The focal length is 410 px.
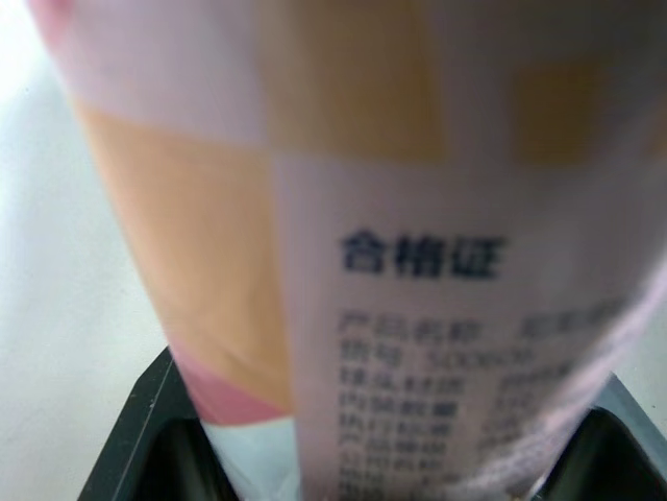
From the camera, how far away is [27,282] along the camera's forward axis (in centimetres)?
12.0

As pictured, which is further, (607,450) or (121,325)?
(121,325)

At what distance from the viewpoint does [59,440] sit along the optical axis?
0.102 meters

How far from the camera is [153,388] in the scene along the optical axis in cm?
6.7

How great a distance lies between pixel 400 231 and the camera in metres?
0.049

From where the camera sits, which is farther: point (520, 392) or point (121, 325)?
point (121, 325)

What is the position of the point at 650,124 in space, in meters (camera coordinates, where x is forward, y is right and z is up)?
(0.048, 0.038, 0.015)

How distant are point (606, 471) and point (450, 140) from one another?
0.056 meters

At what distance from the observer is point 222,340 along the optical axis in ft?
0.193

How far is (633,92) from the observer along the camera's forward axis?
47 mm

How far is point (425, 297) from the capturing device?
5.1cm

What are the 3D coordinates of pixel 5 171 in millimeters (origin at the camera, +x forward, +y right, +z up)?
(136, -111, 26)

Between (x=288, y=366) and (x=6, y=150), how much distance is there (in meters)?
0.145

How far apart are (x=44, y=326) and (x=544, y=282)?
12.6cm

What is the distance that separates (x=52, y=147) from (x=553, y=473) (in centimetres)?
17.0

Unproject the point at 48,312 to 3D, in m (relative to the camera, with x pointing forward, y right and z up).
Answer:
(0.116, -0.082, -0.018)

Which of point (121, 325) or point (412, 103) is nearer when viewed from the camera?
point (412, 103)

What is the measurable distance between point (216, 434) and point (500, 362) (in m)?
0.044

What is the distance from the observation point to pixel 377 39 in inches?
1.73

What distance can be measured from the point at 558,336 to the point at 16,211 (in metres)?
0.154

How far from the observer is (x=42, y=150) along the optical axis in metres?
0.140
